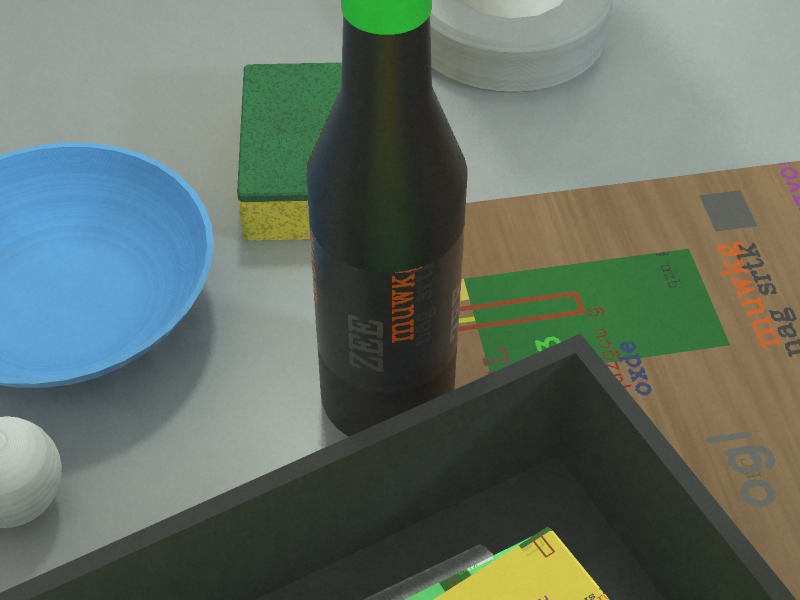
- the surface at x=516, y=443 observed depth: 56.1 cm
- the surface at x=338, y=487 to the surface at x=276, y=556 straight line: 4.0 cm
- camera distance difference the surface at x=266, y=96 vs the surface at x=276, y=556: 16.5 cm
